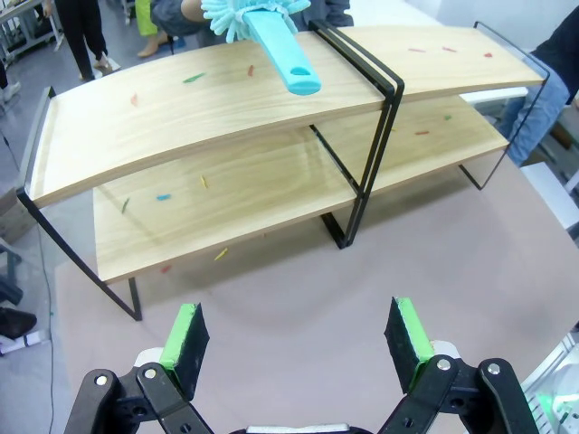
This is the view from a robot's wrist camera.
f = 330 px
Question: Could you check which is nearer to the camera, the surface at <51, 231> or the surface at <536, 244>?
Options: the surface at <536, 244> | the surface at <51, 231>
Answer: the surface at <51, 231>

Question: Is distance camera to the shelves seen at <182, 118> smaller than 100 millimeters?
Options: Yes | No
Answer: No

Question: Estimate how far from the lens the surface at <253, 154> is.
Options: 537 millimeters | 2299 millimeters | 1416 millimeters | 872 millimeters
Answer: 537 millimeters

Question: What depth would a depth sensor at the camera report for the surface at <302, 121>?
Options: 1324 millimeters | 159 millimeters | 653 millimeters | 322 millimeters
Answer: 322 millimeters

